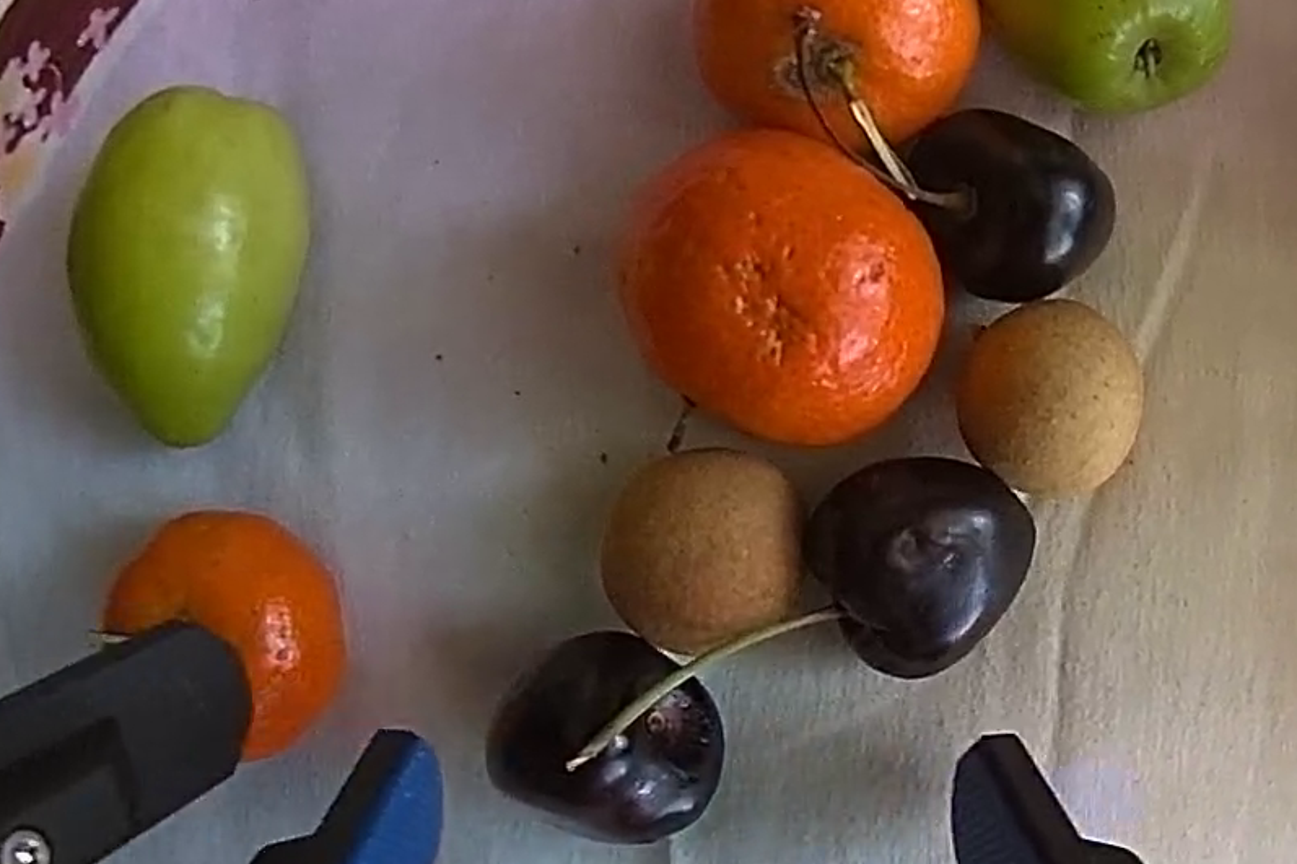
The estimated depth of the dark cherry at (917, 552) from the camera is 0.116 m.
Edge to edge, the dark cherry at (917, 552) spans 0.026 m.
